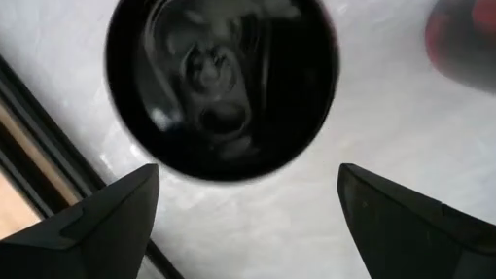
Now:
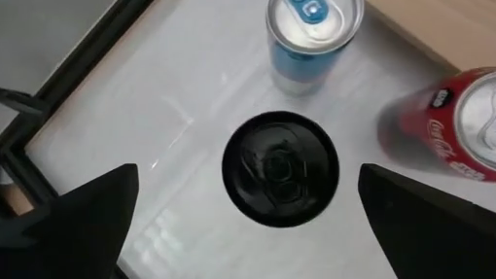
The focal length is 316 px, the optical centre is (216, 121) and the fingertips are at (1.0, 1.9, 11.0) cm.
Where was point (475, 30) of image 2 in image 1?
out of view
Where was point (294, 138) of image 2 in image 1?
[257, 11]
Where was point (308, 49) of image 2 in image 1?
out of view
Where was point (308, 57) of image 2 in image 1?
out of view
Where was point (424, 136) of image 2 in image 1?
out of view
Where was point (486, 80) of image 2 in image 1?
out of view
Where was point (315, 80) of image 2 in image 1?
out of view
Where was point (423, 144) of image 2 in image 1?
out of view
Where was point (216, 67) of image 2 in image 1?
out of view
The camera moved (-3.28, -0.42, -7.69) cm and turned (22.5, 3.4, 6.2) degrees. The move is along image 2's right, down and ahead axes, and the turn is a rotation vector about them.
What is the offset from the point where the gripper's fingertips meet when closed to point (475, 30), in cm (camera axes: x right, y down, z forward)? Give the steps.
Match in image 1: out of view, so can't triangulate
Depth by eye ≈ 22.8 cm
Right of the camera ≈ 18.9 cm
Down from the camera ≈ -6.7 cm
From the fingertips = (right, down, depth) − fingertips = (18.9, -6.7, 22.8) − (1.0, 1.9, 11.0) = (17.9, -8.6, 11.8) cm
Between the fingers? no
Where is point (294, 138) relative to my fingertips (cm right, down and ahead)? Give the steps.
Match in image 1: (257, 11)
Lens distortion: small
Without the rotation = (257, 11) rotated by (-22.5, -3.4, -6.2) degrees = (231, 137)
Shift in x = 231 − 294 = -63 px
Pixels from centre = 231 − 216 = 15 px
Depth = (focal length × move right − pixels from centre × move ahead) / shift = (316 × (-3.28) − 15 × (-7.69)) / (-63) = (-1036.48 − (-115.35)) / (-63) = -921.13 / (-63) = 14.6 cm
Right of the camera = (x − centre x) × depth / focal length = (294 − 216) × 14.6 / 316 = 3.6 cm
Down from the camera = (y − centre y) × depth / focal length = (138 − 121) × 14.6 / 316 = 0.8 cm
From the fingertips = (right, down, depth) − fingertips = (3.6, 0.8, 14.6) − (1.0, 1.9, 11.0) = (2.6, -1.1, 3.6) cm
Between the fingers? no
